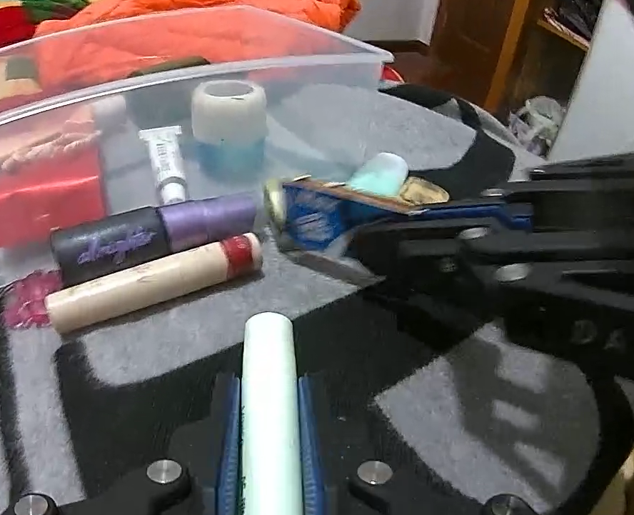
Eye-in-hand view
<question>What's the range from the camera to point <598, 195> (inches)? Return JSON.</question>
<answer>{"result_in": 4.8}</answer>
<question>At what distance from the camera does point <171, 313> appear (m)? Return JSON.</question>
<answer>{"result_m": 0.151}</answer>
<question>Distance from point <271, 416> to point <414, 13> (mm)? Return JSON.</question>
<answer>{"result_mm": 2633}</answer>
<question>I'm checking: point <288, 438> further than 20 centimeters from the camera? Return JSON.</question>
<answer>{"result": false}</answer>
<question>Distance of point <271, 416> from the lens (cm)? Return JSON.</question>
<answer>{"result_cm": 10.5}</answer>
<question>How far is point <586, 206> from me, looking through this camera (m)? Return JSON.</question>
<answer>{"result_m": 0.128}</answer>
